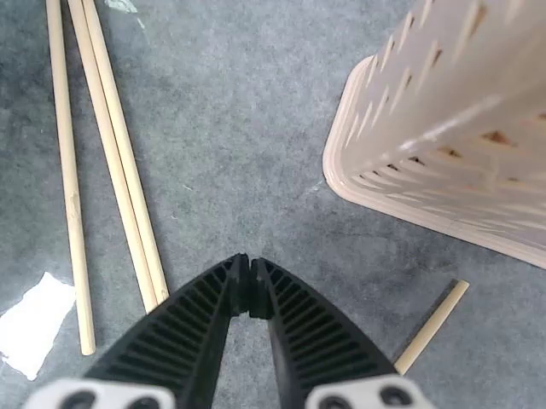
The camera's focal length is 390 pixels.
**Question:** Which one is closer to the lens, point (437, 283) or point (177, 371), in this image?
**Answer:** point (177, 371)

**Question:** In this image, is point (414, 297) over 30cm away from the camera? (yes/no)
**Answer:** no

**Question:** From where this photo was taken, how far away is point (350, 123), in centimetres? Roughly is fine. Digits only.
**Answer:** 17

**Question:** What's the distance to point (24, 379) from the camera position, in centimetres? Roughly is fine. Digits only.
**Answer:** 17

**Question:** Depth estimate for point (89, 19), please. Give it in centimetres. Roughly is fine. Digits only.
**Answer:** 18

